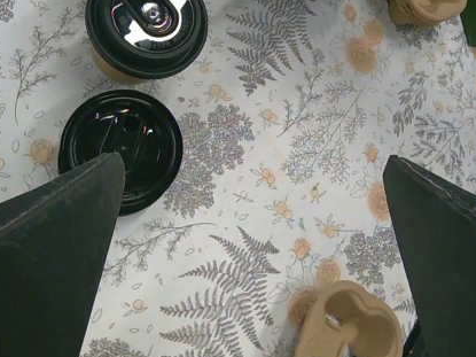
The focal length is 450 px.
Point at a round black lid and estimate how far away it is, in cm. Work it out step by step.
Position in the image: (125, 122)
Edges: (75, 112), (171, 181)
Apparent size = √((171 - 75)² + (181 - 112)²) = 118 px
Real size ≈ 8.7 cm
Distance = focal length · real size / apparent size = 450 · 8.7 / 118 = 33.2 cm
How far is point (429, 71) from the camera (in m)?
0.585
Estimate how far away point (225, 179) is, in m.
0.424
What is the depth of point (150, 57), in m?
0.312
